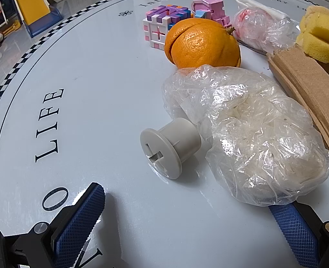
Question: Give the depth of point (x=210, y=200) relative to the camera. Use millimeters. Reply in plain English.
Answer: Measured from the camera, point (x=210, y=200) is 108 millimeters away.

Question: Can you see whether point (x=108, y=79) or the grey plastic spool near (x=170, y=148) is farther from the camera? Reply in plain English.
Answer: Checking point (x=108, y=79) against the grey plastic spool near (x=170, y=148), the farther from the camera turns out to be point (x=108, y=79).

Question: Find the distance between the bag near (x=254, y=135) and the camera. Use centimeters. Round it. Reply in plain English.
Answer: The bag near (x=254, y=135) lies at roughly 8 centimeters from the camera.

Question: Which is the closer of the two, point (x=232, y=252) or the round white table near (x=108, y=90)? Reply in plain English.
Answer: Between the round white table near (x=108, y=90) and point (x=232, y=252), the nearer to the camera turns out to be point (x=232, y=252).

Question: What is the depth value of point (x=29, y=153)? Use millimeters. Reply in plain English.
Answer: Looking through the camera, point (x=29, y=153) is about 140 millimeters away.

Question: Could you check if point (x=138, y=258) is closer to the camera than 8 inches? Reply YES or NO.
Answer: YES

